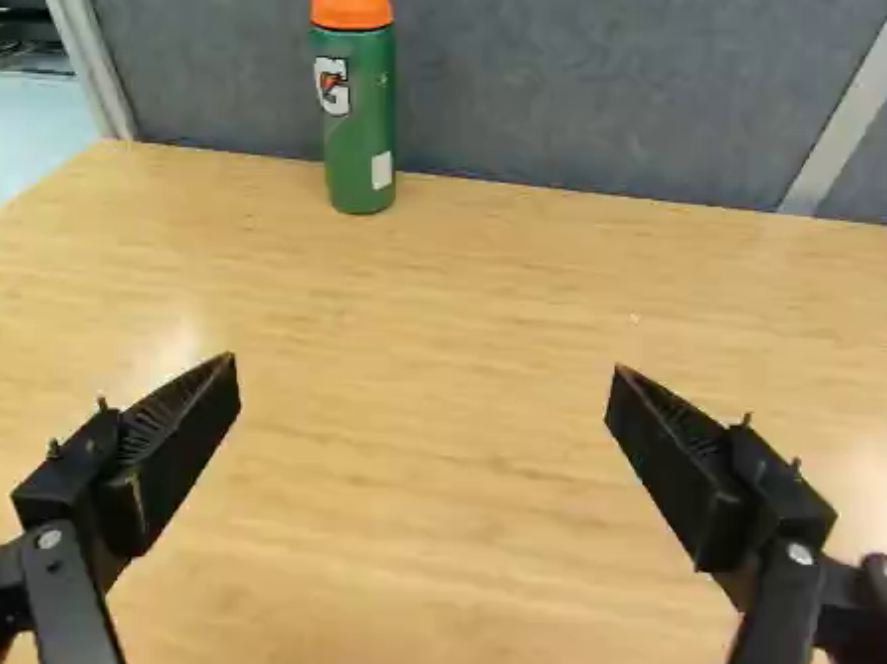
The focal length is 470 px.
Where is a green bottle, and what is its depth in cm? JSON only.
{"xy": [353, 32], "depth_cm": 39.2}
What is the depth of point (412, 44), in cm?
51.0
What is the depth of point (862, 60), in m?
0.45
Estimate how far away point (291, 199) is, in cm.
52.7
